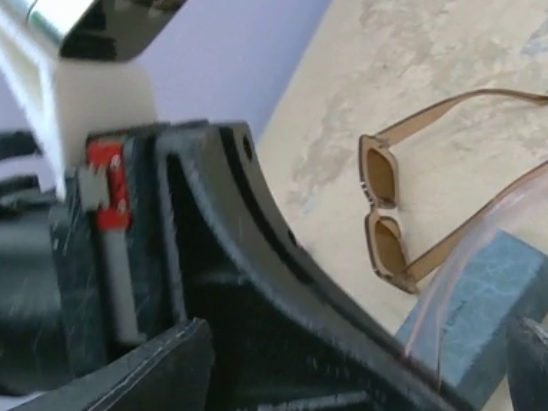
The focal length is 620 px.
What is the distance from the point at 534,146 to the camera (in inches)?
16.75

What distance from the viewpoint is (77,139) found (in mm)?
153

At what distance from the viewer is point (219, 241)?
155mm

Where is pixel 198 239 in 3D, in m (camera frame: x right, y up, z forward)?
(-0.018, -0.009, 0.159)

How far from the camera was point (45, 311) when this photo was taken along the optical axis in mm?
166

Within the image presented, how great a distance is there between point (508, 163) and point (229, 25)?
0.456 meters

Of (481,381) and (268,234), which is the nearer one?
(268,234)

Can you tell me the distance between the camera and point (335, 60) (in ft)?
2.306

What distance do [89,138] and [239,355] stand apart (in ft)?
0.219

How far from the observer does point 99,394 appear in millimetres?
100

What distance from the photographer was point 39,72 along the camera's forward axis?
143mm

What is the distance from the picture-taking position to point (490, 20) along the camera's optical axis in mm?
532

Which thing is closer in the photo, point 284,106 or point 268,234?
point 268,234

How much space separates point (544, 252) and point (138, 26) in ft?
0.891

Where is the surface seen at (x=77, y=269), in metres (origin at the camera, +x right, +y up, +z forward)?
(-0.045, -0.015, 0.151)

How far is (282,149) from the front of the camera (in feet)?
2.303

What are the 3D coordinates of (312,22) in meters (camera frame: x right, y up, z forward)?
(0.054, 0.240, 0.843)

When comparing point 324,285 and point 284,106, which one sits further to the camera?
point 284,106

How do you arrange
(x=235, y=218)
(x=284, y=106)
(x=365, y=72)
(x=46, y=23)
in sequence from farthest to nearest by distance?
(x=284, y=106) > (x=365, y=72) > (x=235, y=218) > (x=46, y=23)

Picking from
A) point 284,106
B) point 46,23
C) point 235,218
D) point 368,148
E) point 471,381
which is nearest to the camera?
point 46,23

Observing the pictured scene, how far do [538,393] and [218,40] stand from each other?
2.357ft

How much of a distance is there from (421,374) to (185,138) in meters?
0.093

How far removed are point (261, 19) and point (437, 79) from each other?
0.327m
